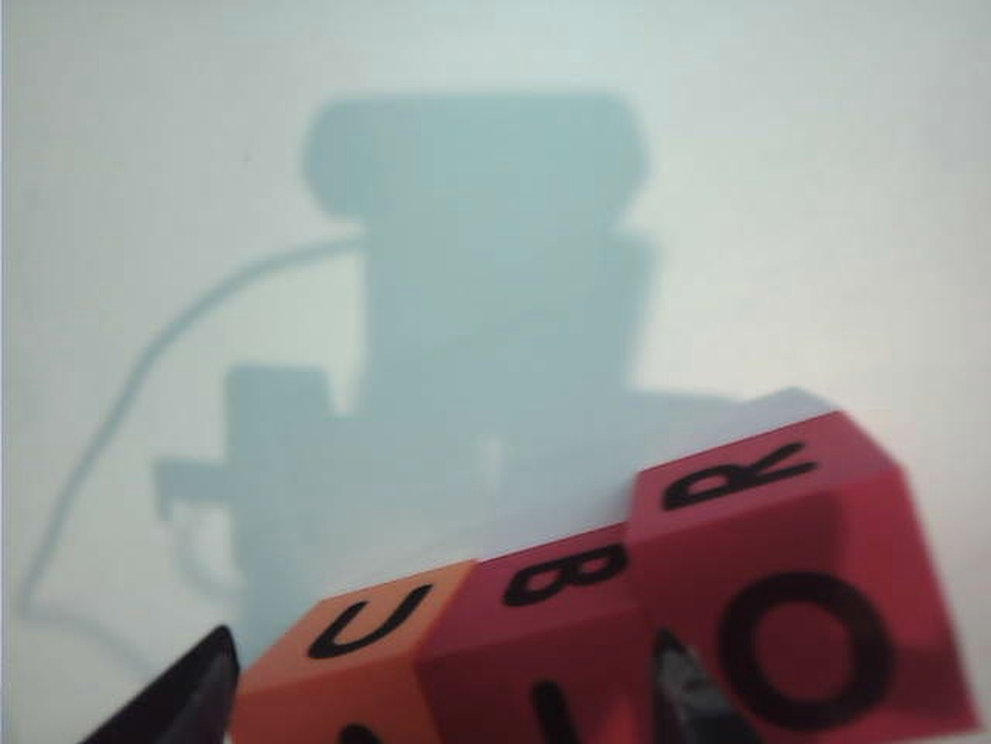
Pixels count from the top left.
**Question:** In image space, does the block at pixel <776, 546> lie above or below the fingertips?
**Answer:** Above

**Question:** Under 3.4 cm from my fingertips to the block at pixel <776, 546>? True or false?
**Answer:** False

